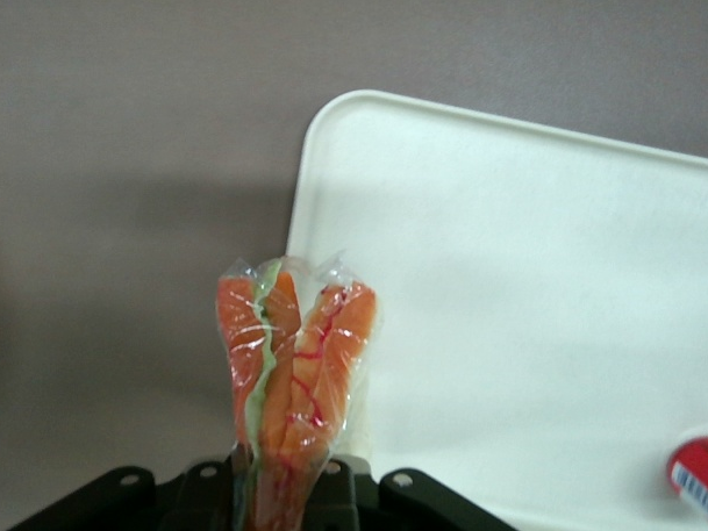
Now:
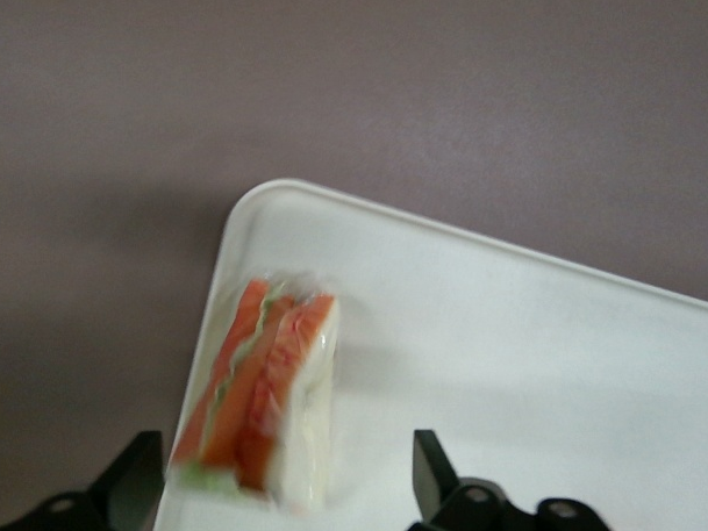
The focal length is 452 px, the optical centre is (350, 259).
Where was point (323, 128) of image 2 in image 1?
[389, 37]
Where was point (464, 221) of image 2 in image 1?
[537, 119]
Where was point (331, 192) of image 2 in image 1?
[402, 101]
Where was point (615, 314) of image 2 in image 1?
[700, 201]
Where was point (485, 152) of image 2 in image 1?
[555, 44]
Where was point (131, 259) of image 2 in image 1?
[214, 189]
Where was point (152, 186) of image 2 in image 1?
[227, 115]
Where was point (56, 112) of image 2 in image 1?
[130, 50]
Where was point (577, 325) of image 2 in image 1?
[659, 217]
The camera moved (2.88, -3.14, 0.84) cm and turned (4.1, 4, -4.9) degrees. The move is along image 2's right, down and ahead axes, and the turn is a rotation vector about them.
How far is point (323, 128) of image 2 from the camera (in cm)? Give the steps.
Same point in image 1: (389, 37)
Lens distortion: small
Corrected for the turn = (389, 37) rotated by (-4.1, -4, 4.9) degrees = (373, 79)
Shift in x = 373 - 323 = 50 px
Pixels from centre = 373 - 350 = 23 px
Depth = (focal length * move right - pixels from centre * move ahead) / shift = (452 * 2.88 - 23 * 0.84) / 50 = (1301.76 - 19.32) / 50 = 1282.44 / 50 = 25.6 cm
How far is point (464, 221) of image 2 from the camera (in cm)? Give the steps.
Same point in image 1: (537, 119)
Lens distortion: small
Corrected for the turn = (537, 119) rotated by (-4.1, -4, 4.9) degrees = (507, 171)
Shift in y = 171 - 221 = -50 px
Pixels from centre = 171 - 259 = -88 px
Depth = (focal length * move down - pixels from centre * move ahead) / shift = (452 * (-3.14) - (-88) * 0.84) / (-50) = (-1419.28 - (-73.92)) / (-50) = -1345.36 / (-50) = 26.9 cm
